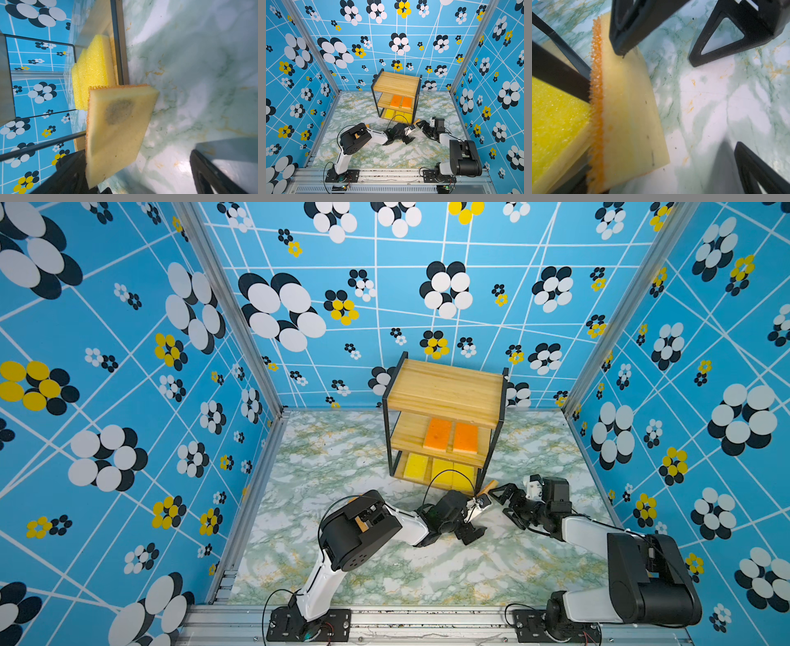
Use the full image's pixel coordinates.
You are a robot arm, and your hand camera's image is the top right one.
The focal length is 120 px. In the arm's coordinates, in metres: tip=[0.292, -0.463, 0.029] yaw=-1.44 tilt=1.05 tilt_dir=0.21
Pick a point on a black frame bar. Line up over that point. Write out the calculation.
Black frame bar: at (534, 59)
Spot straight below the gripper: (677, 150)
Gap right in the picture ≈ -0.053 m
Gap up in the picture ≈ 0.027 m
Picture right, in the arm's axes = (cos(yaw), sin(yaw)) = (cos(-1.44), sin(-1.44)) = (0.130, -0.991)
Picture up, in the arm's axes = (-sin(yaw), cos(yaw)) = (0.991, 0.130)
Move = gap right · picture right + gap up · picture up = -0.053 · (0.130, -0.991) + 0.027 · (0.991, 0.130) = (0.020, 0.056) m
Target = tip + move = (0.292, -0.463) + (0.020, 0.056) = (0.312, -0.407) m
Length of the move = √(0.020² + 0.056²) = 0.059 m
Lined up to begin with (within 0.02 m)? 0.059 ≥ 0.02, so no
